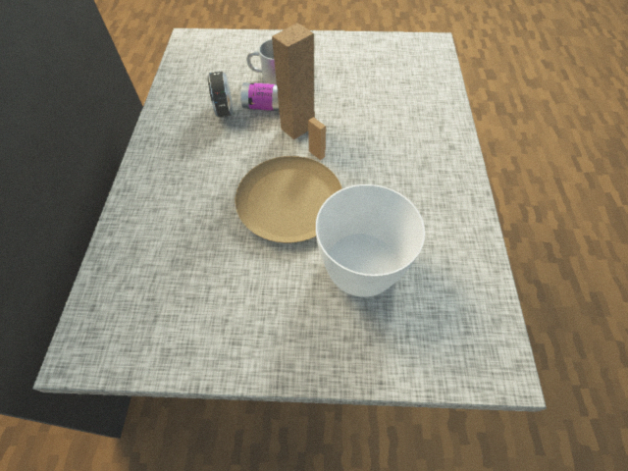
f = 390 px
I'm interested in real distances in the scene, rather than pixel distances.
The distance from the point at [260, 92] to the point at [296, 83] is 0.13 m.
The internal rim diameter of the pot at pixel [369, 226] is 0.15 m.
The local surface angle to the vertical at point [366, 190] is 4°.
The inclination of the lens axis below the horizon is 58°.
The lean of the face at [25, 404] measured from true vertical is 0°.
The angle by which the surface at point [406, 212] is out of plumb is 5°.
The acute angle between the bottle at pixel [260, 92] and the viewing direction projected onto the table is 83°.
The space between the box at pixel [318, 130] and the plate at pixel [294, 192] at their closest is 0.02 m.
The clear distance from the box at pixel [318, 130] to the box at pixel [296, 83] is 0.04 m.
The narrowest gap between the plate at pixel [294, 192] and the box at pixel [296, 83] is 0.06 m.
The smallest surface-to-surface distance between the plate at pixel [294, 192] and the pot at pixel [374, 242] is 0.02 m.
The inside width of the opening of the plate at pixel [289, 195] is 0.19 m.
